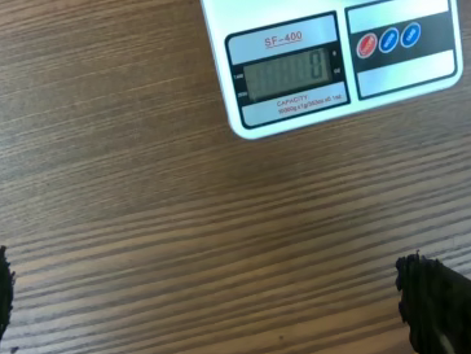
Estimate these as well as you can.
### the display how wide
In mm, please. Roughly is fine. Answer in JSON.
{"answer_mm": 19}

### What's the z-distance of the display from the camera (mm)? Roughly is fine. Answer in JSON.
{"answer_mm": 243}

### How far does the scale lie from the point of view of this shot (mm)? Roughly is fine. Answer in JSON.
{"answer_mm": 245}

